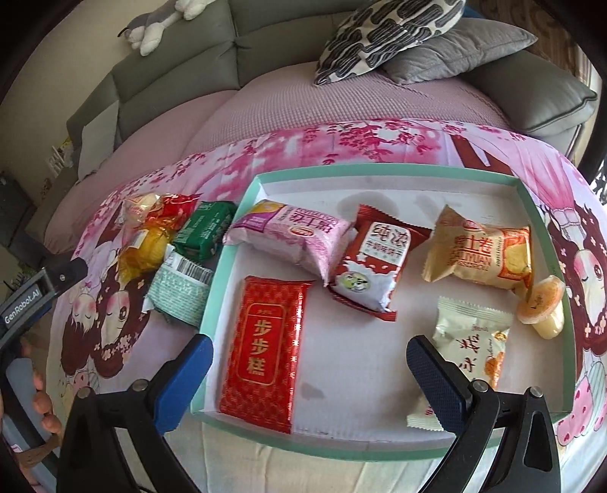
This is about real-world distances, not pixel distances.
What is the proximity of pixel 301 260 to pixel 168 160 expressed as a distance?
511 mm

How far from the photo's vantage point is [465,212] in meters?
0.179

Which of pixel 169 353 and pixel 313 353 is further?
pixel 169 353

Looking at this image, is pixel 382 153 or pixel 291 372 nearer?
pixel 291 372

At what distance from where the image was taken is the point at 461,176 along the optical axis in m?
0.176

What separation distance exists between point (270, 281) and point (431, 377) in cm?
13.2

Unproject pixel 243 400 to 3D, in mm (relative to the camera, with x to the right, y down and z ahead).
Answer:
(-46, 93, 141)

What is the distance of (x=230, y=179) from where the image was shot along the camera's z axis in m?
0.279

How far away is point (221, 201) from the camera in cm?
24.0

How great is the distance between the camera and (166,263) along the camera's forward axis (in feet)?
0.567

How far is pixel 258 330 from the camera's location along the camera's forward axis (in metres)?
0.161

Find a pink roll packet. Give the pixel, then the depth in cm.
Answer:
(294,234), 15.8 cm

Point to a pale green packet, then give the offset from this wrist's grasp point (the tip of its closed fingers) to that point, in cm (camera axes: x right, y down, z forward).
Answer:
[178, 292], offset (-10.9, -1.6, 4.2)

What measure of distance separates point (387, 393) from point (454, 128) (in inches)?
13.37

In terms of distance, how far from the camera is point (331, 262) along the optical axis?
15.9 centimetres

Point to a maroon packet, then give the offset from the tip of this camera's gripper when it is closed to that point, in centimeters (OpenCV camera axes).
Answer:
(374, 264), offset (4.3, -3.8, 2.1)

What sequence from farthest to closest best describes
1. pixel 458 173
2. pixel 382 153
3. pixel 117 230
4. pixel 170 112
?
pixel 170 112 > pixel 117 230 > pixel 382 153 > pixel 458 173

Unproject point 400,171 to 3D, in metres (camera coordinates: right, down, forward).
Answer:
(0.086, -0.089, 0.192)

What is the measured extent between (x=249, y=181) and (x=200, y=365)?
0.234 meters

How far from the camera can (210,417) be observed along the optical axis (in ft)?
0.415

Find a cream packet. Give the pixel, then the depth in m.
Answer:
[469, 349], 0.114 m

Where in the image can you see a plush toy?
(158, 27)

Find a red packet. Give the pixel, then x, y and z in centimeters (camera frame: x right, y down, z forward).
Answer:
(266,349), at (-2.8, 5.6, 15.4)
